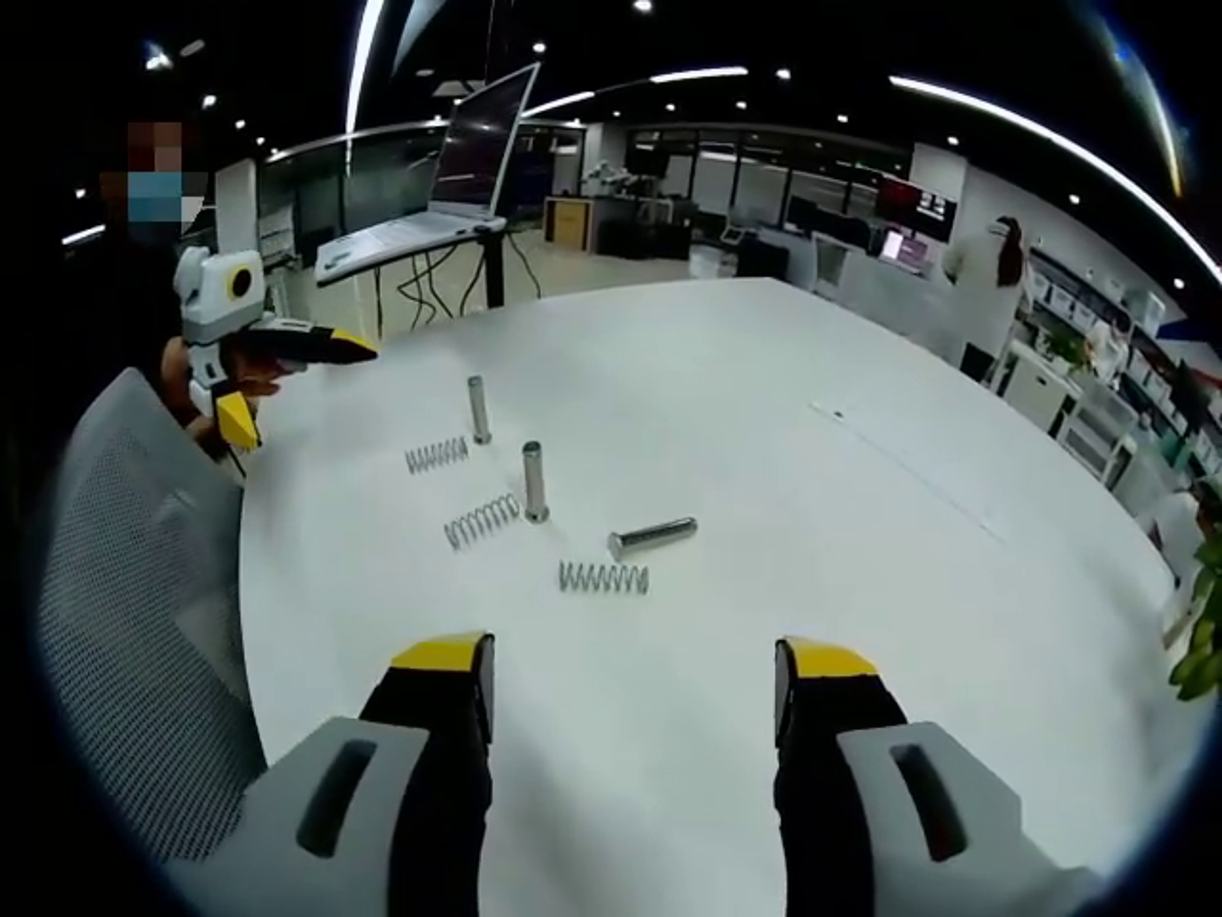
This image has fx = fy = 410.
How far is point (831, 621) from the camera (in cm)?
22.0
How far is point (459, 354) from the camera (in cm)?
45.5
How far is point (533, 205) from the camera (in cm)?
469.1
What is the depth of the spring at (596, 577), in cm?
24.7
